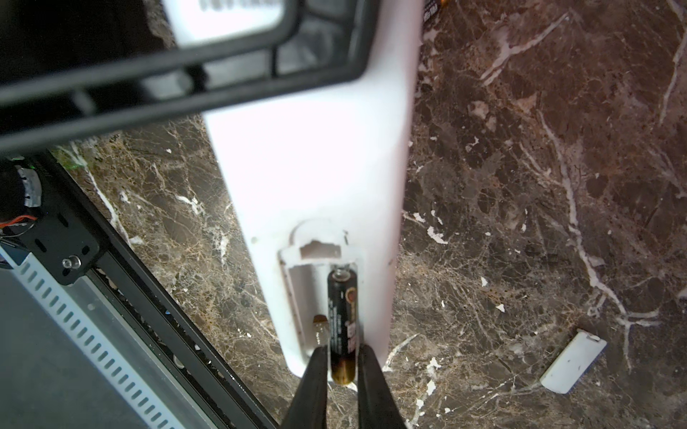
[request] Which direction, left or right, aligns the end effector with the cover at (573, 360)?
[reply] right
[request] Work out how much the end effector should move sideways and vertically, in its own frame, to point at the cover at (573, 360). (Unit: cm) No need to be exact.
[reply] 21 cm right, 11 cm down
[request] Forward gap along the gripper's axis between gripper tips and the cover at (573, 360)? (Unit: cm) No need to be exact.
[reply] 7 cm
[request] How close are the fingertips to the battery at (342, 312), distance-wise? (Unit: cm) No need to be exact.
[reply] 3 cm
